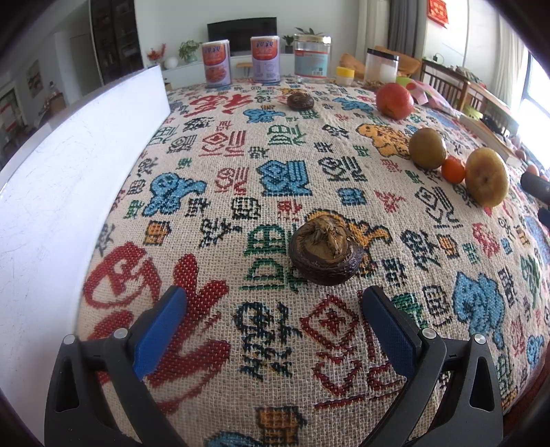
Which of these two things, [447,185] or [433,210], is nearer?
[433,210]

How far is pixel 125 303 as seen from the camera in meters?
0.107

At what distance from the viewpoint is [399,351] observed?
6.2 cm

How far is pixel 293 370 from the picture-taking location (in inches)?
3.42

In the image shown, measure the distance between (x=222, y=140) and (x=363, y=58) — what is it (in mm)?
2826

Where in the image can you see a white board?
[69, 165]

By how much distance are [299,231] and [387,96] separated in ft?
0.991

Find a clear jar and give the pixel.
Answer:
(312, 57)

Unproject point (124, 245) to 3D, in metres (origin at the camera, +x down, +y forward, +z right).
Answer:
(0.014, 0.135, -0.114)

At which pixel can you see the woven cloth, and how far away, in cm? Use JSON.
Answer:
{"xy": [220, 179], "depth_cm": 17.8}

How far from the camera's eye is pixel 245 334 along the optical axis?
0.328 ft

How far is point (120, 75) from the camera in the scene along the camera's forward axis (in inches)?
72.57

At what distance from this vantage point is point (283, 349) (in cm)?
9.4

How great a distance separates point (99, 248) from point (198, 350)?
12.1cm

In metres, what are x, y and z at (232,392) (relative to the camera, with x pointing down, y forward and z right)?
(0.080, 0.080, -0.020)

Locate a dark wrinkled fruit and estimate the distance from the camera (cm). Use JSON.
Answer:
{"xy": [325, 253], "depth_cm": 10.1}

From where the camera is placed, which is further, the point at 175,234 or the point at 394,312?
the point at 175,234

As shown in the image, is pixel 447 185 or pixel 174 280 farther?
pixel 447 185

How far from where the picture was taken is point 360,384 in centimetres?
7.9

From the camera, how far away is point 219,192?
0.167m

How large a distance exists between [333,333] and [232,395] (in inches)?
2.41
